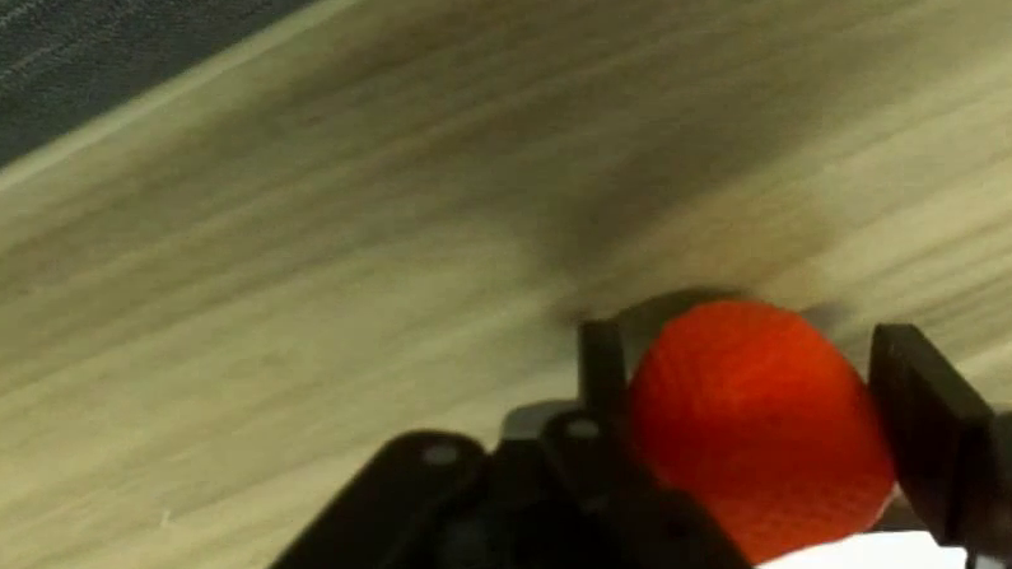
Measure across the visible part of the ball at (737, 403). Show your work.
Physical size ≈ 4.6 cm
Opposite edges: (659, 332), (870, 525)
Size in the image = √((870 - 659)² + (525 - 332)²) = 286 px
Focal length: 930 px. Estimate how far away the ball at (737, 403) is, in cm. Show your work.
Depth = focal length · physical size / size in the image = 930 · 4.6 / 286 = 15.0 cm
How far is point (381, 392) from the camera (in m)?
0.184
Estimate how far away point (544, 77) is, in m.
0.157
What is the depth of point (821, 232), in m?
0.180
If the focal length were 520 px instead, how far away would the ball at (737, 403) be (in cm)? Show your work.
Depth = focal length · physical size / size in the image = 520 · 4.6 / 286 = 8.4 cm
